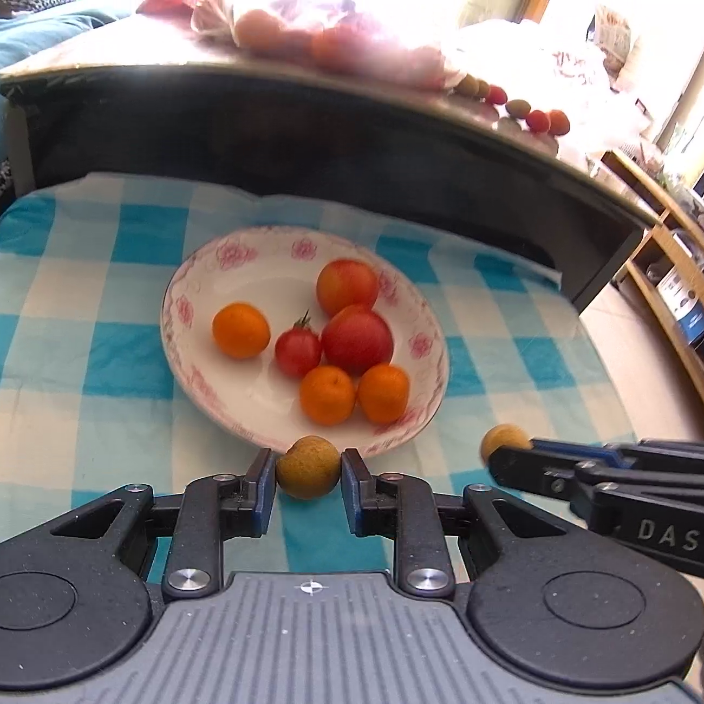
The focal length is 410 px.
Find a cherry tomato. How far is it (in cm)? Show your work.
Position in the image: (297, 351)
Opposite edges: (279, 367), (317, 334)
Apparent size = sqrt((317 - 279)^2 + (367 - 334)^2) = 50 px
Actual size ≈ 3.0 cm
Distance = focal length * actual size / apparent size = 410 * 3.0 / 50 = 24.6 cm
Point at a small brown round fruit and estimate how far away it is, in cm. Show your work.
Position in the image: (308, 461)
Opposite edges: (308, 436), (308, 500)
Apparent size = 500 - 436 = 64 px
Actual size ≈ 2.4 cm
Distance = focal length * actual size / apparent size = 410 * 2.4 / 64 = 15.4 cm
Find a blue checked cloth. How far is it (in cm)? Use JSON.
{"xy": [41, 347], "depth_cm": 21.8}
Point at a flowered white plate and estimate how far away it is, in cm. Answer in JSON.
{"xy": [188, 347], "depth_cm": 23.0}
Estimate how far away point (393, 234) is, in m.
0.346
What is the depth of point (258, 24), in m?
0.198
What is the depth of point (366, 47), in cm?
21.1
